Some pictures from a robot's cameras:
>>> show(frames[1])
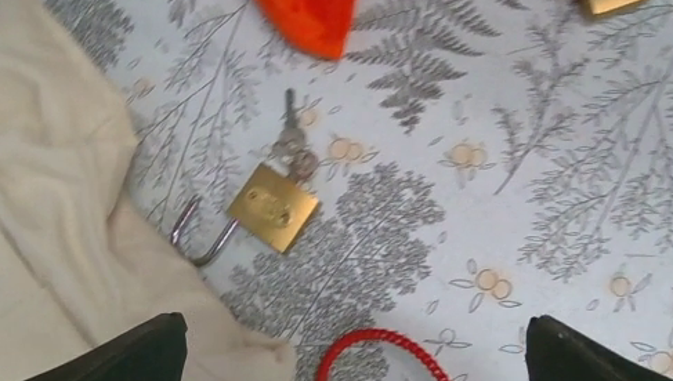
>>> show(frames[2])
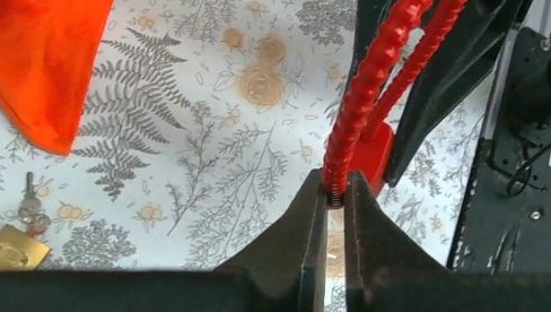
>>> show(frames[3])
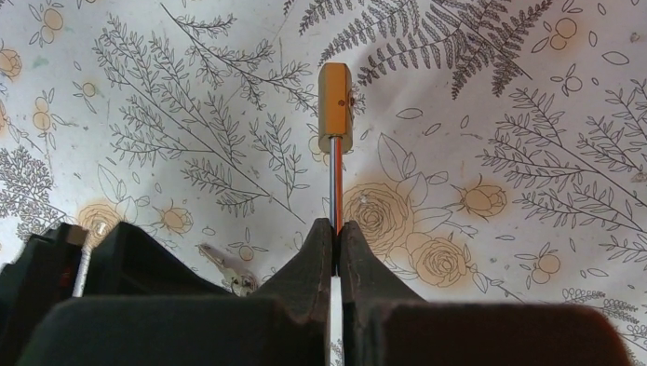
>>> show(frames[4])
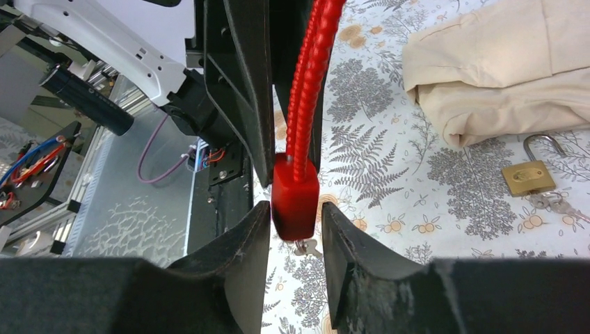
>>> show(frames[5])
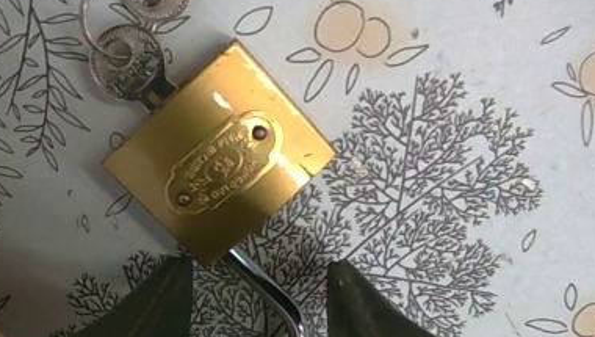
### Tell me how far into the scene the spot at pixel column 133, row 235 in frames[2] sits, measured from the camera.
Looks like 41.4 centimetres.

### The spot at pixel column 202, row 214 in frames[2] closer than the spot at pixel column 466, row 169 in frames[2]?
yes

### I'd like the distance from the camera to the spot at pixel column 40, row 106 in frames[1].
28.6 centimetres or so.

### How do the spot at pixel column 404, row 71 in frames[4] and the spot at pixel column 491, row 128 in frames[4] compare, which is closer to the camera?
The spot at pixel column 491, row 128 in frames[4] is nearer the lens.

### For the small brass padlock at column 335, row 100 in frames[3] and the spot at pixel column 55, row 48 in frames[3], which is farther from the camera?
The farther one is the spot at pixel column 55, row 48 in frames[3].

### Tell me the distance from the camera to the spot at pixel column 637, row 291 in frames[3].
Depth: 18.3 centimetres.

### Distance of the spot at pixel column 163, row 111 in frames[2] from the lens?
Estimated at 44.7 centimetres.

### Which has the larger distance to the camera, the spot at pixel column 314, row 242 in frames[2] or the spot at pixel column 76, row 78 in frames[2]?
I think the spot at pixel column 76, row 78 in frames[2].

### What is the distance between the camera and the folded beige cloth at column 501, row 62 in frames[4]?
That's 33.7 centimetres.

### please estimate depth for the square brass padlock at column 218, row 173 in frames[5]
The square brass padlock at column 218, row 173 in frames[5] sits about 13.5 centimetres away.

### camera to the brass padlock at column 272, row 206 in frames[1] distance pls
Looks like 28.7 centimetres.

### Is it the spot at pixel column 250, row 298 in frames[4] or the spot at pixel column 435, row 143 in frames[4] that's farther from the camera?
That's the spot at pixel column 435, row 143 in frames[4].

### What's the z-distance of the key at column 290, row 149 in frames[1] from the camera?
Around 30.4 centimetres.

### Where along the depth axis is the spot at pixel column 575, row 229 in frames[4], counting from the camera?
The spot at pixel column 575, row 229 in frames[4] sits about 27.0 centimetres away.

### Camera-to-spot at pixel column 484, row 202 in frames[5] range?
Roughly 15.6 centimetres.

